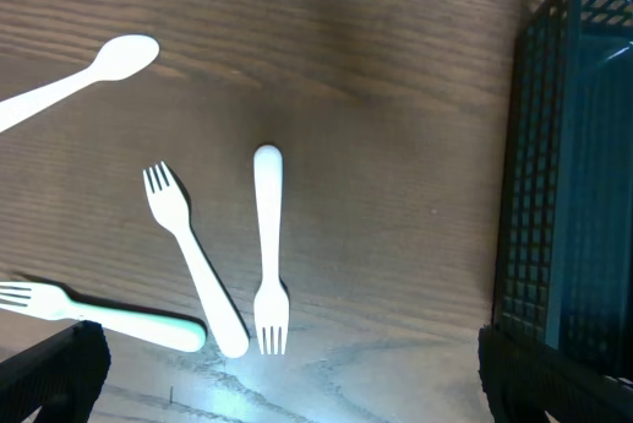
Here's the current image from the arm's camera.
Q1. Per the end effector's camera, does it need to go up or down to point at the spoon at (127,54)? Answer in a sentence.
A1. Shift up, then it points at the spoon.

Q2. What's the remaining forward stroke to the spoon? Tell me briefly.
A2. Estimated 268 millimeters.

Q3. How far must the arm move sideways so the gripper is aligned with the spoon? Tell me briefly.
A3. About 128 millimeters to the left, I think.

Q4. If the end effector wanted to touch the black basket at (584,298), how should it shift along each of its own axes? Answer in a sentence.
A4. Go 231 millimeters to the right, 128 millimeters down and 171 millimeters forward.

